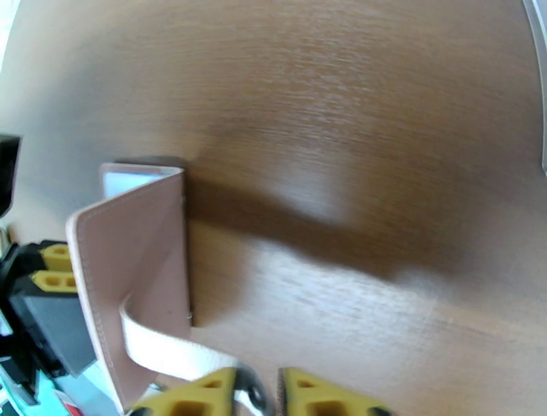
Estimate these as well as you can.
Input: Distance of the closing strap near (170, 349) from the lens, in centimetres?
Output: Estimated at 8.9 centimetres.
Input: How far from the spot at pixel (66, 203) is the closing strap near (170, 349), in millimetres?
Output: ~205 millimetres
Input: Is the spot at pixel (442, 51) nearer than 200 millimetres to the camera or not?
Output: yes
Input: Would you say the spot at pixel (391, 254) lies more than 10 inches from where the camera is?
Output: no
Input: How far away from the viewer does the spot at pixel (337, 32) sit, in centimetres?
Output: Close to 9.9 centimetres.
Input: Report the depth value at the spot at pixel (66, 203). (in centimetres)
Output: The depth is 21.4 centimetres.
